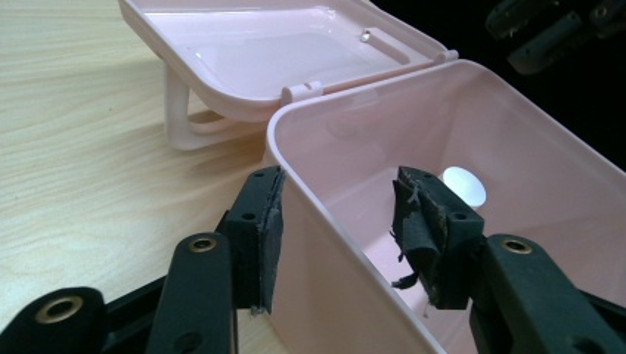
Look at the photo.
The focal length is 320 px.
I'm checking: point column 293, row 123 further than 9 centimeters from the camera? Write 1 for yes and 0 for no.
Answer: 1
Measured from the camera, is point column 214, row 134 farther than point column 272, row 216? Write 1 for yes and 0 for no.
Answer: 1
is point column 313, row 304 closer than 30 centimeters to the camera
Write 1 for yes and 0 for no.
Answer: 1
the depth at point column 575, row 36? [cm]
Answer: 19.2 centimeters
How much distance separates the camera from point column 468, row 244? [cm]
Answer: 7.5 centimeters
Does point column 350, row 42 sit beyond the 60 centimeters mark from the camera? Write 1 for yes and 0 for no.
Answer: 0
